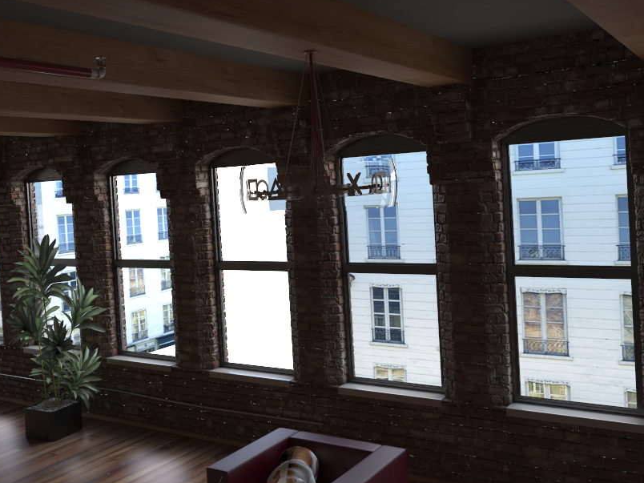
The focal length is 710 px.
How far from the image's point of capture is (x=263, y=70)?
18.0 ft

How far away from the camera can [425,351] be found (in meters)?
5.93

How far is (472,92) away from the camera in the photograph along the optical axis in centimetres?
528

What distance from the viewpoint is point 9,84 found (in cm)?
524

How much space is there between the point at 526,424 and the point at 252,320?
2.72m

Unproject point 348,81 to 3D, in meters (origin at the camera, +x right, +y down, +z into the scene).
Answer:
(0.22, -1.33, 5.82)

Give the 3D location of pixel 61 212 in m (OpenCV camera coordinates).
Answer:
(-3.06, -0.34, 8.27)

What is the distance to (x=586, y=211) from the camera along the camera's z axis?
5.17 metres

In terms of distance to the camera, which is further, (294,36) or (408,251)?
(408,251)

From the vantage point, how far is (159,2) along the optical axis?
252cm

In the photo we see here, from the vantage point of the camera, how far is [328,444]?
16.9 feet

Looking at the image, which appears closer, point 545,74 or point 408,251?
point 545,74

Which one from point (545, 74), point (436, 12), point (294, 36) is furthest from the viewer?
point (545, 74)

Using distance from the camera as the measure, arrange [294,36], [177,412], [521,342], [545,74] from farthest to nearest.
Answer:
[177,412]
[521,342]
[545,74]
[294,36]

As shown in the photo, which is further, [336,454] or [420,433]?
[420,433]

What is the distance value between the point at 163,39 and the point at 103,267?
13.3 feet

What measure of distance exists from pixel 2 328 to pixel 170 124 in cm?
417

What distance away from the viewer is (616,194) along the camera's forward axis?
5.05 metres

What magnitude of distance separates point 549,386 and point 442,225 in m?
1.44

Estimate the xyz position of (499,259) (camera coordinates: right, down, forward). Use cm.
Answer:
(134, 14, 541)

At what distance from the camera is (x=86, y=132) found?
7.57 metres

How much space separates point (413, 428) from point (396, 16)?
3369mm

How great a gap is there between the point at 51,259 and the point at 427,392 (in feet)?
13.0
